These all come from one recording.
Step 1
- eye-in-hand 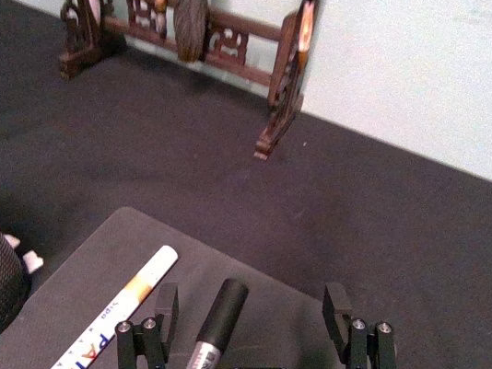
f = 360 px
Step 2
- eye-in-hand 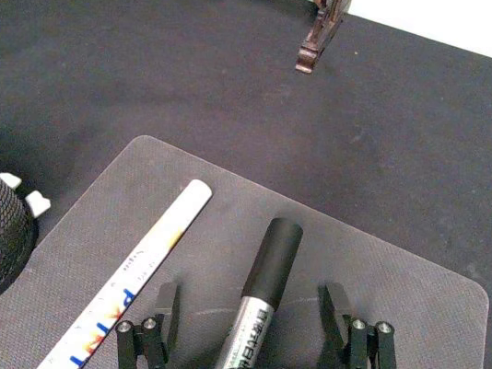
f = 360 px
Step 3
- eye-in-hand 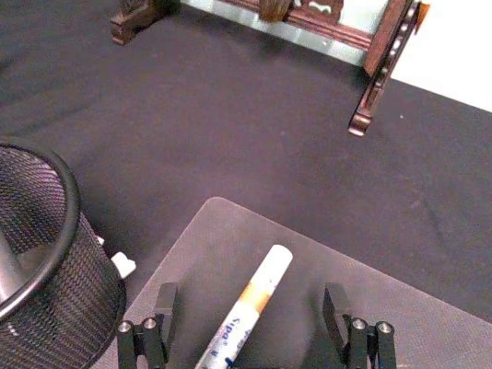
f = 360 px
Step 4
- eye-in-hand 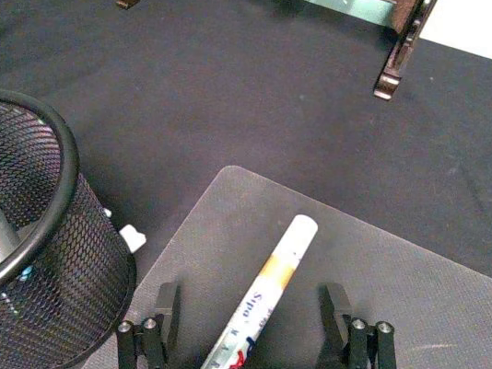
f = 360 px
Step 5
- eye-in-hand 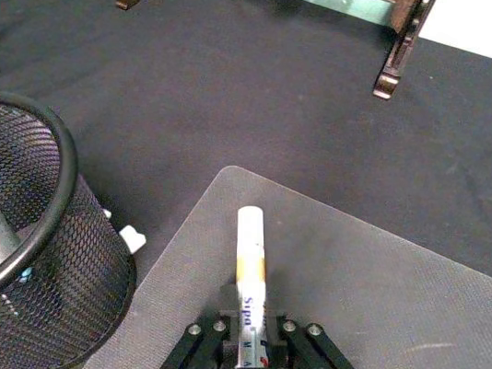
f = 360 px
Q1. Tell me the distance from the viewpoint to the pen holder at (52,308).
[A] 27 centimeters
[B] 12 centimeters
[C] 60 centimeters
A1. [B] 12 centimeters

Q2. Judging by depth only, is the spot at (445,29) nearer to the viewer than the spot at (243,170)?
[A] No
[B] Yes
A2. [A] No

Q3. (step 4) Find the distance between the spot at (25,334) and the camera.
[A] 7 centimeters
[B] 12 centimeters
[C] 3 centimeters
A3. [B] 12 centimeters

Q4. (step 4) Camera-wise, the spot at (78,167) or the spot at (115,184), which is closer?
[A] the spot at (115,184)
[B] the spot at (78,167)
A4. [B] the spot at (78,167)

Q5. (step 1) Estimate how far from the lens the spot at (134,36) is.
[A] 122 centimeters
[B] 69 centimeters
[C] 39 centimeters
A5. [C] 39 centimeters

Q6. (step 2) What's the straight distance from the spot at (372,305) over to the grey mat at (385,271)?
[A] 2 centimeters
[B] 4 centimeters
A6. [A] 2 centimeters

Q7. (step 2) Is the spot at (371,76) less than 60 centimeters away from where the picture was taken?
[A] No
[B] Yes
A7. [B] Yes

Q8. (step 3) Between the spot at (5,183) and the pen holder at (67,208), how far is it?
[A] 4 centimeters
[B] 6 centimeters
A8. [B] 6 centimeters

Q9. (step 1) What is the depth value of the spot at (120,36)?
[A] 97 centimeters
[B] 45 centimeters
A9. [B] 45 centimeters

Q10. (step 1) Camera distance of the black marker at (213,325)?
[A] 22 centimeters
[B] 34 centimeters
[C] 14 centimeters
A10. [A] 22 centimeters

